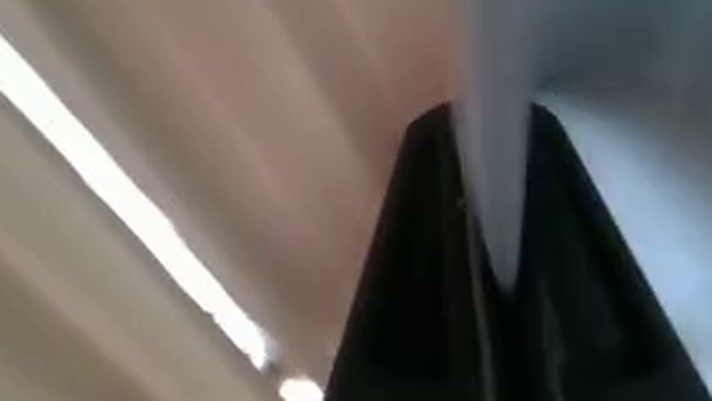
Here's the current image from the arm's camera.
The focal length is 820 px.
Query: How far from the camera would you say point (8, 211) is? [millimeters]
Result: 709
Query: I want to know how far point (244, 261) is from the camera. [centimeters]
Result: 83.2
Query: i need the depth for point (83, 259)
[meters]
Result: 0.759
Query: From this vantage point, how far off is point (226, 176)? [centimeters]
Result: 76.7
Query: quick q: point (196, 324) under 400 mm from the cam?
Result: no
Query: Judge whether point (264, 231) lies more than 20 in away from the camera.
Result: yes
